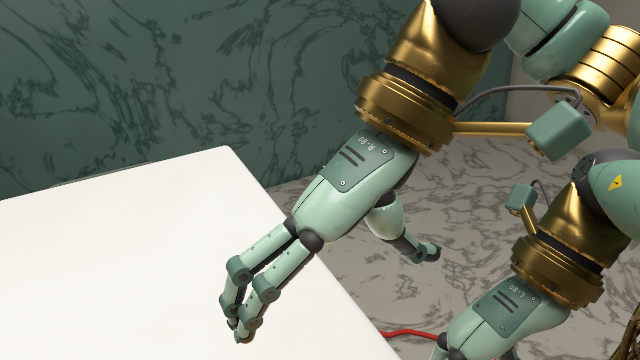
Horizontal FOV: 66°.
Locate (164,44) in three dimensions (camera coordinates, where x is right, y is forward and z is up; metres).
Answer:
(-0.573, 1.826, 0.500)

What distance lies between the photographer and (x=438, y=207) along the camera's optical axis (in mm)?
2093

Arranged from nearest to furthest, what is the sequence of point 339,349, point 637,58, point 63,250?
point 637,58 → point 339,349 → point 63,250

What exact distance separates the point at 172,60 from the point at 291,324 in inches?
60.63

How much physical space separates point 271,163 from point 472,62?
1997 millimetres

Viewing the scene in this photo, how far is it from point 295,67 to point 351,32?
29.5 centimetres

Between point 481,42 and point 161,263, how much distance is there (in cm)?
51.7

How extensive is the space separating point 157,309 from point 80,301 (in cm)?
10.1

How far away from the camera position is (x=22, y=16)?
1.594m

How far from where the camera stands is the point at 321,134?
2311mm

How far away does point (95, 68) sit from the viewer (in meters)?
1.756

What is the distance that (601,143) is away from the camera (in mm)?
2315

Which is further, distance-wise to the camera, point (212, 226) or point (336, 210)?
point (212, 226)

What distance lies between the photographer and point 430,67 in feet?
0.888

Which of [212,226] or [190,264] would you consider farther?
[212,226]

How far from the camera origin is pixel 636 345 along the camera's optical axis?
0.601 m

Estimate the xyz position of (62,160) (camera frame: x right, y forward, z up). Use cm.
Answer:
(-95.7, 184.1, 7.2)

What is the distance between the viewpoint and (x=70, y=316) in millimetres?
579

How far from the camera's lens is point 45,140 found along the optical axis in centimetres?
178.5

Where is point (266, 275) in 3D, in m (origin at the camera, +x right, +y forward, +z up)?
(-0.030, 0.282, -0.054)

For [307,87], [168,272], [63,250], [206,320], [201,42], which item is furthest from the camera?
[307,87]

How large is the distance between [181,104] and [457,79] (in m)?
1.804

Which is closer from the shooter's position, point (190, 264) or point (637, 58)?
point (637, 58)
